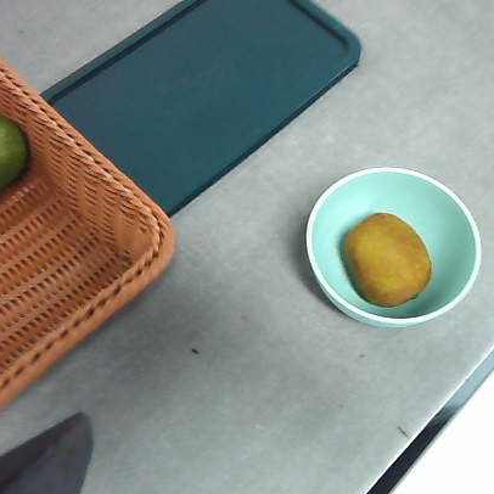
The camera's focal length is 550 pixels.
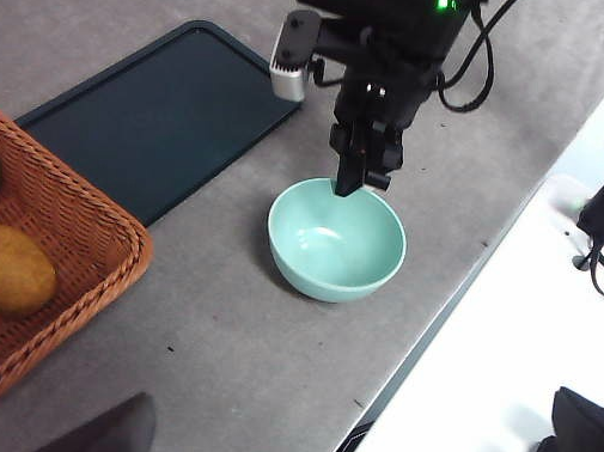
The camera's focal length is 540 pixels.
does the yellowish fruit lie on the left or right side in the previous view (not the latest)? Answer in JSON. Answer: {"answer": "right"}
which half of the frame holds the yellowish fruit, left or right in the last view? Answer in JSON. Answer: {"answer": "left"}
